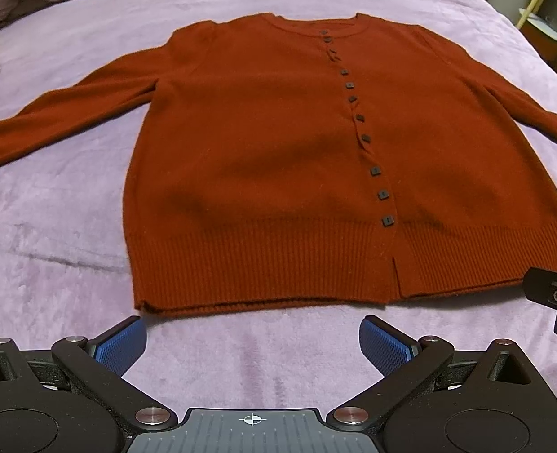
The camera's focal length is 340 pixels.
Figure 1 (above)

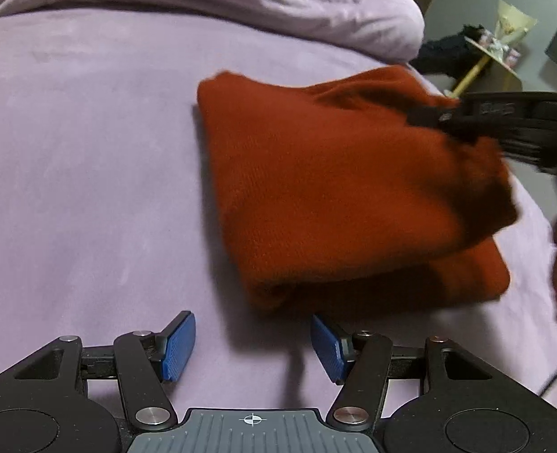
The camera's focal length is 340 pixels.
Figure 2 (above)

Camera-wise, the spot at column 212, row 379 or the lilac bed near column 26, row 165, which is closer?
spot at column 212, row 379
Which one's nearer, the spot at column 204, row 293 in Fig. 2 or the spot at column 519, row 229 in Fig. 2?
spot at column 204, row 293 in Fig. 2
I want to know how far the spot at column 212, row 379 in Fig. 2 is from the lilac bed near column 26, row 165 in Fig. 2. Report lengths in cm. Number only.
21.7
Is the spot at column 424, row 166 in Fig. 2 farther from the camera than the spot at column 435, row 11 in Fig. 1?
No
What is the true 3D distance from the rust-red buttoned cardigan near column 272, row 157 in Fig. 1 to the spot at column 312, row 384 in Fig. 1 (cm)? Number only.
20.8
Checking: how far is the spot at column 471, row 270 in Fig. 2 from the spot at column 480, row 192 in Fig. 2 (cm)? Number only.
13.3
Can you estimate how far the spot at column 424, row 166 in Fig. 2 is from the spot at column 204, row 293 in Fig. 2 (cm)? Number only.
14.3
